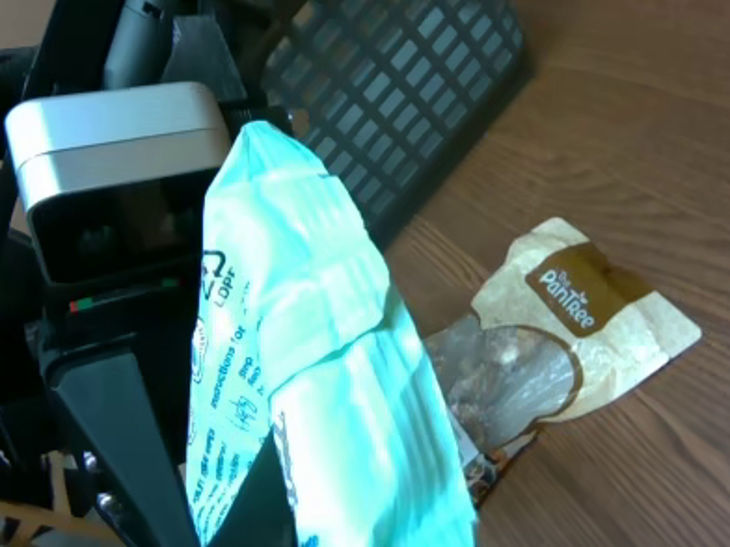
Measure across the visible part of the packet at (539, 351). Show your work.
True size ≈ 11.7 cm
Edges: (487, 281), (585, 412)
Size in pixels = √((585 − 487)² + (412 − 281)²) = 164 px
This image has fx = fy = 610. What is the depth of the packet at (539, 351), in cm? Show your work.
Depth = focal length × true size ÷ size in pixels = 610 × 11.7 ÷ 164 = 43.5 cm
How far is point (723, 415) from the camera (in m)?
0.35
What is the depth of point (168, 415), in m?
0.15
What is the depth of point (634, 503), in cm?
36.2
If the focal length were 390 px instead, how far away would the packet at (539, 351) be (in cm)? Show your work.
Depth = focal length × true size ÷ size in pixels = 390 × 11.7 ÷ 164 = 27.8 cm
